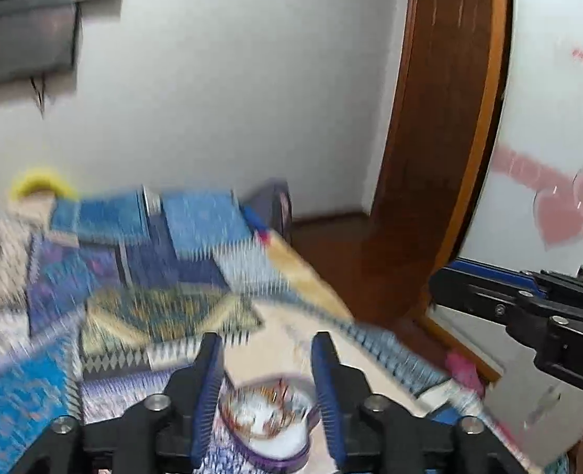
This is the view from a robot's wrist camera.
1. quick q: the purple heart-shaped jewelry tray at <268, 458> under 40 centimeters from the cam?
yep
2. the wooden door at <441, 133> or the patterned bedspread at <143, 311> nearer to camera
patterned bedspread
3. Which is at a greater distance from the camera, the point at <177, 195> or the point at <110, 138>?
point at <110, 138>
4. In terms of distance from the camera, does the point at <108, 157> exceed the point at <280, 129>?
nope
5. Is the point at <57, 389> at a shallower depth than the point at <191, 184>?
yep
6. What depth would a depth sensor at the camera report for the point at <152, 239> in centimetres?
71.4
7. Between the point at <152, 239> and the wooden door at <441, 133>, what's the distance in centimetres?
174.0
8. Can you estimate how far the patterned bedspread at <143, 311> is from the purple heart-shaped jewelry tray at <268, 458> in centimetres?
25.4
